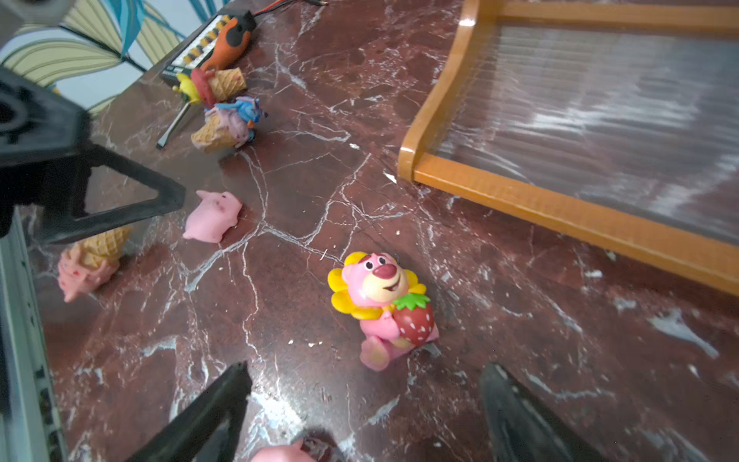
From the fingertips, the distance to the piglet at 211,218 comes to 0.182 m.
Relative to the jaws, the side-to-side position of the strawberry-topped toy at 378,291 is 0.007 m right.
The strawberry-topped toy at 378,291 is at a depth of 0.142 m.
